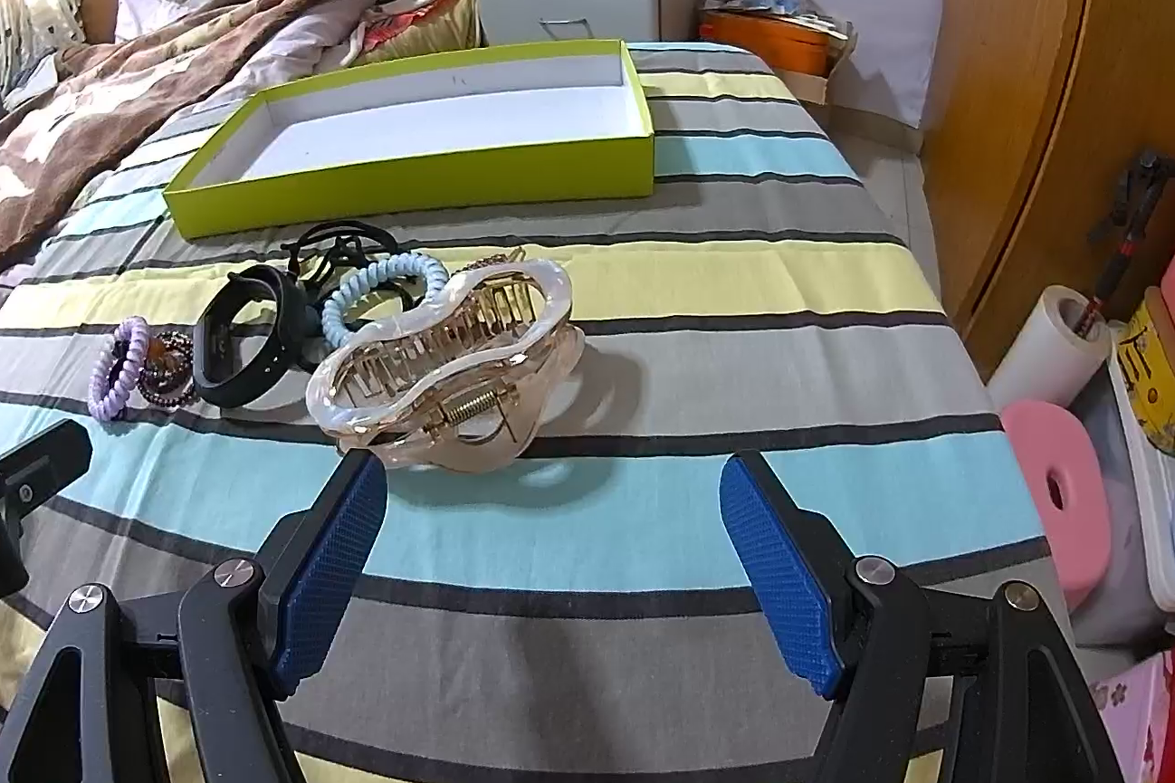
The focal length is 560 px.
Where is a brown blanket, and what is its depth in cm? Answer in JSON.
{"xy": [123, 90], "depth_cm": 87.6}
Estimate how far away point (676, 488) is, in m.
0.159
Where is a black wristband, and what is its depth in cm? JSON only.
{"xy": [218, 380], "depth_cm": 19.0}
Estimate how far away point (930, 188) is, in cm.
103.2
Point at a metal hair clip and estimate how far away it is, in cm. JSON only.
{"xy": [450, 385], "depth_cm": 15.2}
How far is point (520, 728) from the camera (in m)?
0.112
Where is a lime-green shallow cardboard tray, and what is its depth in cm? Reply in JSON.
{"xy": [520, 123], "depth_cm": 33.2}
